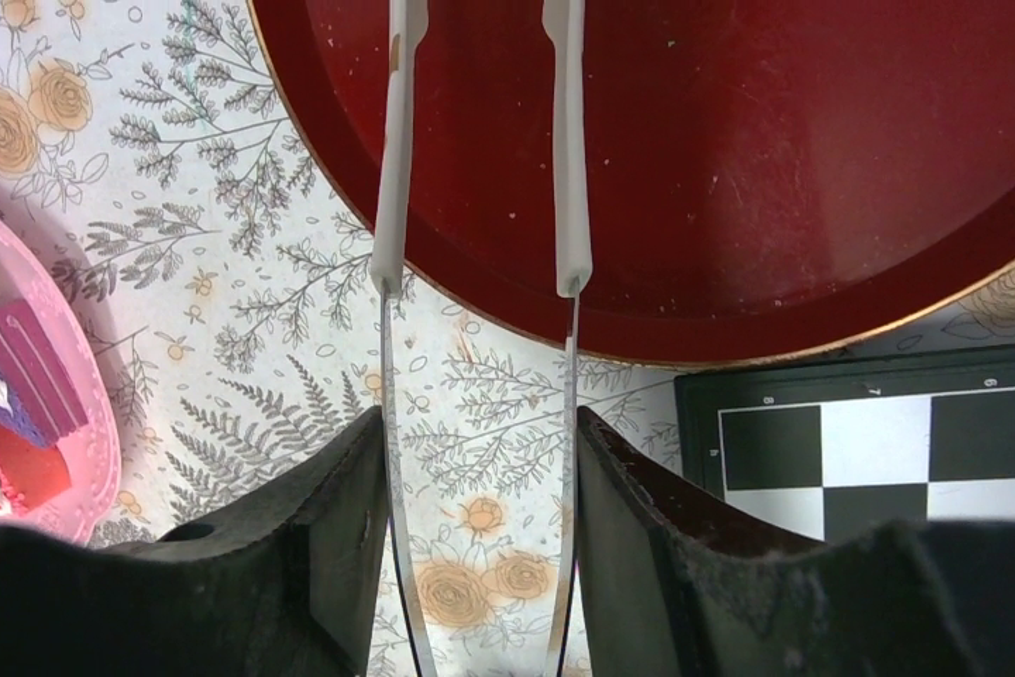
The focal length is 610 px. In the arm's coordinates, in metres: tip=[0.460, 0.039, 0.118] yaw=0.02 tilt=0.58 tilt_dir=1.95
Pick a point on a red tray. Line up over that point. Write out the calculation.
Red tray: pixel (832, 141)
Spot straight below the gripper: (535, 318)
Offset right in the image ≈ 0.098 m
Offset up in the image ≈ 0.064 m
Image right, in the arm's axes = (cos(yaw), sin(yaw)) = (cos(0.02), sin(0.02)) = (1.000, 0.020)
Image up, in the arm's axes = (-sin(yaw), cos(yaw)) = (-0.020, 1.000)
Move = offset right × image right + offset up × image up = 0.098 × (1.000, 0.020) + 0.064 × (-0.020, 1.000) = (0.097, 0.066) m
New position = tip + move = (0.460, 0.039) + (0.097, 0.066) = (0.557, 0.105) m
Distance to move = √(0.097² + 0.066²) = 0.117 m
Lined up to begin with (within 0.02 m)? 0.117 ≥ 0.02, so no
